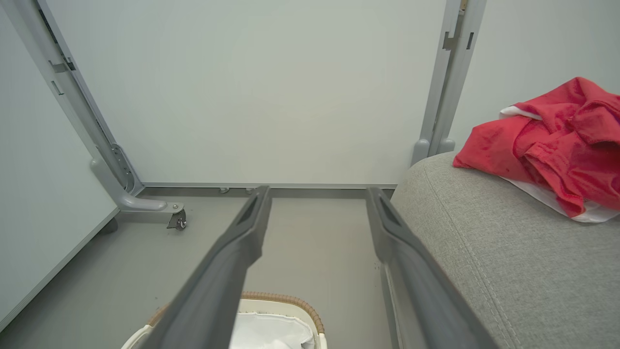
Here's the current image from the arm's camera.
The image puts point (379, 321) at a depth of four hundred thirty-two millimetres.
In this image, the depth of the seat near (484, 252) is roughly two hundred thirty-three millimetres.
From the lens, point (260, 169) is about seven hundred thirty-two millimetres away.
